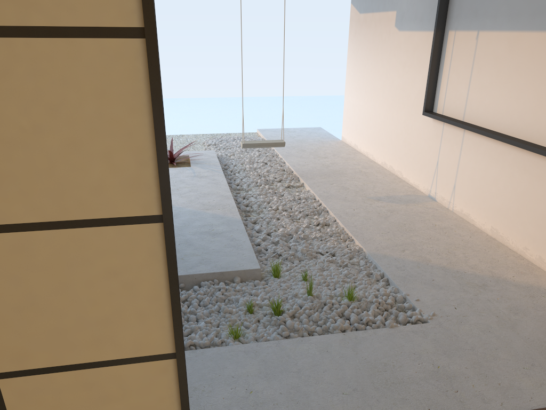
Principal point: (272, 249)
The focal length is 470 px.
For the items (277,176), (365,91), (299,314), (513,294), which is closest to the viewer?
(299,314)

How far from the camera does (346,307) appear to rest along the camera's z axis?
107 inches

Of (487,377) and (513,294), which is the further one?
(513,294)

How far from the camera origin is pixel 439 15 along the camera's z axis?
159 inches

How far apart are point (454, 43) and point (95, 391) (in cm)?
415

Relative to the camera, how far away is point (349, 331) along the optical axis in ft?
8.35

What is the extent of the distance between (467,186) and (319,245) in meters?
1.45

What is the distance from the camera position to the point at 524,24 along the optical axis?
125 inches

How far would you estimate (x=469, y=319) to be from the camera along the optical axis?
8.69 ft

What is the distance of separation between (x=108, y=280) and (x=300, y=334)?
6.20ft

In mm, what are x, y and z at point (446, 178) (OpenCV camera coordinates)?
(1578, -647, 4295)

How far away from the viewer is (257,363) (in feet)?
7.48

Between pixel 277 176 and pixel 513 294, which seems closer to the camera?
pixel 513 294

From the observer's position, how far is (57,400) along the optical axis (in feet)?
2.71

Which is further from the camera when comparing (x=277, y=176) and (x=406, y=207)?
(x=277, y=176)

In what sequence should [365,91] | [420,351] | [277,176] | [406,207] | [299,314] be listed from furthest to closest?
[365,91] → [277,176] → [406,207] → [299,314] → [420,351]

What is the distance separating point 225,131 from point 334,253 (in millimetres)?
8211

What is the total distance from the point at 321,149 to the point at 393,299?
12.9 feet

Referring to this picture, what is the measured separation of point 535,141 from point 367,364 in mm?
2034

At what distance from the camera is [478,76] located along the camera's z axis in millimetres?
3699

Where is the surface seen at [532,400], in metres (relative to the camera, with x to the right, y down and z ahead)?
(1.14, 0.66, 2.07)

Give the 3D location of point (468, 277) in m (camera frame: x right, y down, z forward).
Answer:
(1.29, 0.18, 3.10)

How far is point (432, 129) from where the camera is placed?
446cm
